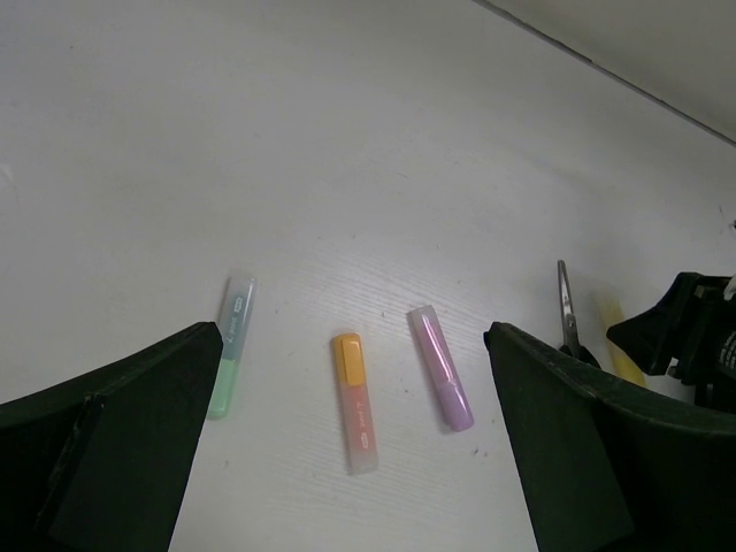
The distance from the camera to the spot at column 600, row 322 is 20 in.
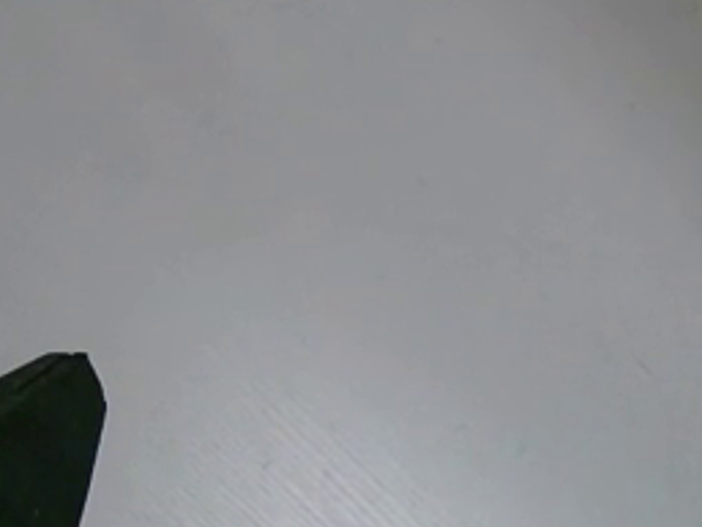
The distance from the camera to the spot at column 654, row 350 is 21 in.
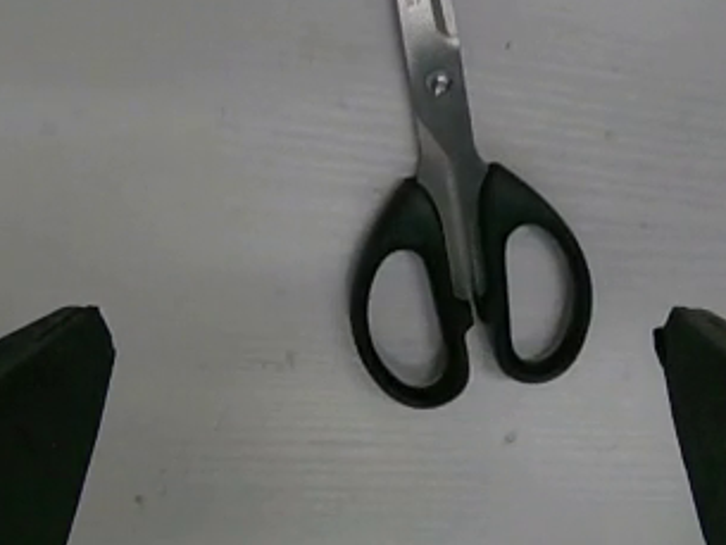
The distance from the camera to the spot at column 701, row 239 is 10 in.
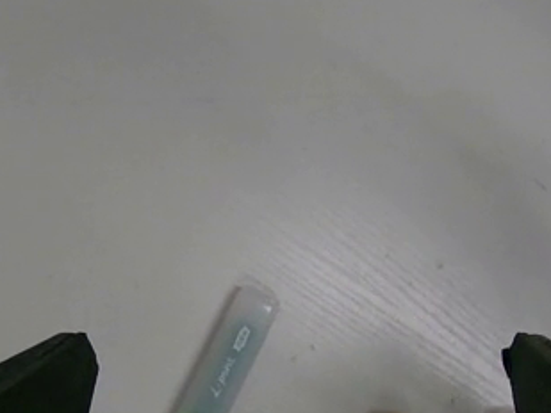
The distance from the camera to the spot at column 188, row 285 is 14 in.
